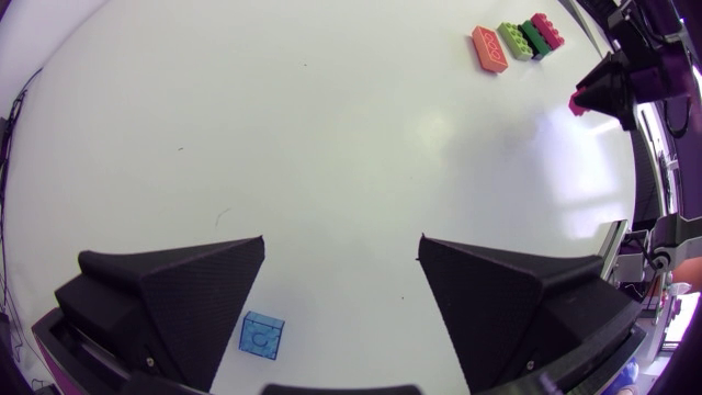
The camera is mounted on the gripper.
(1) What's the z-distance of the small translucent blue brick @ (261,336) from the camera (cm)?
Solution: 15.6
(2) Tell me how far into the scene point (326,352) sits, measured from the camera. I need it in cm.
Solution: 17.4
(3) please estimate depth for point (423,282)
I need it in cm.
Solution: 19.4
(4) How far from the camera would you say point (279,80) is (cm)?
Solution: 22.2
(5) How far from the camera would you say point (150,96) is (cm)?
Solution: 20.8
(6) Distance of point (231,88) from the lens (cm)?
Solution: 21.7
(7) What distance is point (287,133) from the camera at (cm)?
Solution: 21.2
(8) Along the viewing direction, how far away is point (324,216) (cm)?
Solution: 19.9
